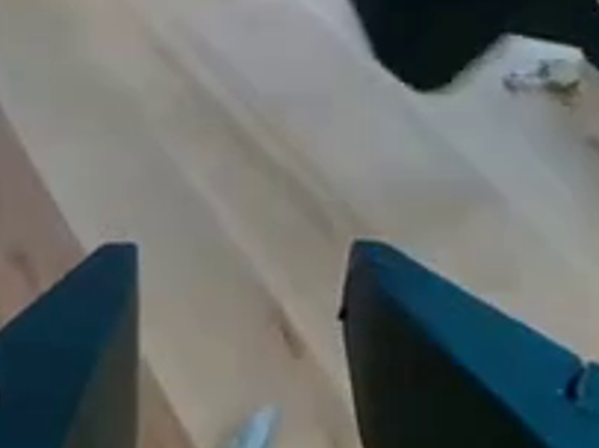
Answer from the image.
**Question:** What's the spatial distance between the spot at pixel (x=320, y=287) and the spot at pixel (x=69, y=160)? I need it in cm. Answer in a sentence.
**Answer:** As the crow flies, the spot at pixel (x=320, y=287) to the spot at pixel (x=69, y=160) is 9.6 cm.

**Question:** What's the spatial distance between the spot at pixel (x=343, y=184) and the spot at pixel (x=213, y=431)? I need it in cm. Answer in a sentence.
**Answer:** As the crow flies, the spot at pixel (x=343, y=184) to the spot at pixel (x=213, y=431) is 10.4 cm.

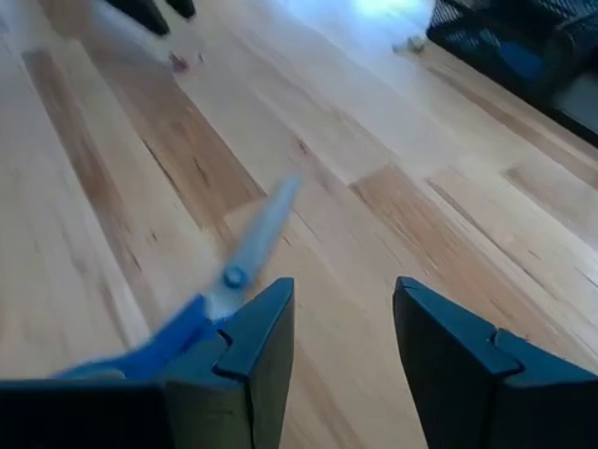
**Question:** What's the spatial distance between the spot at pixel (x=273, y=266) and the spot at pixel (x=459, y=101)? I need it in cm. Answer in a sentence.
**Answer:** As the crow flies, the spot at pixel (x=273, y=266) to the spot at pixel (x=459, y=101) is 19.7 cm.

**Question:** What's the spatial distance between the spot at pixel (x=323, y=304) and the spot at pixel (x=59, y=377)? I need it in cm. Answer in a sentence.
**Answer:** As the crow flies, the spot at pixel (x=323, y=304) to the spot at pixel (x=59, y=377) is 11.8 cm.

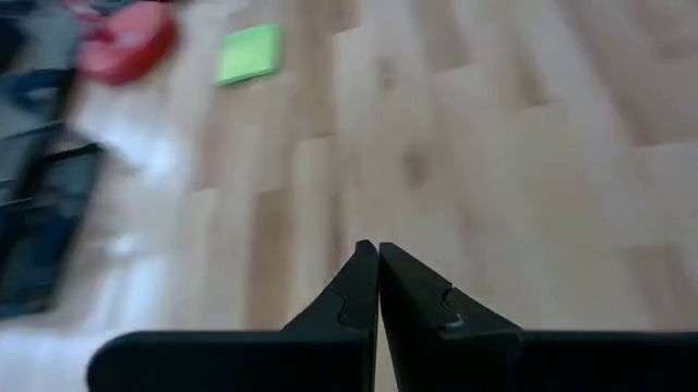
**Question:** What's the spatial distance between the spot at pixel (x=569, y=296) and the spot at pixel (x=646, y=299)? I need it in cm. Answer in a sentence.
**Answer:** As the crow flies, the spot at pixel (x=569, y=296) to the spot at pixel (x=646, y=299) is 4.0 cm.

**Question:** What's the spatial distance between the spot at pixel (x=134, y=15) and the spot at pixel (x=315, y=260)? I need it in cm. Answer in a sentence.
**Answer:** As the crow flies, the spot at pixel (x=134, y=15) to the spot at pixel (x=315, y=260) is 48.8 cm.

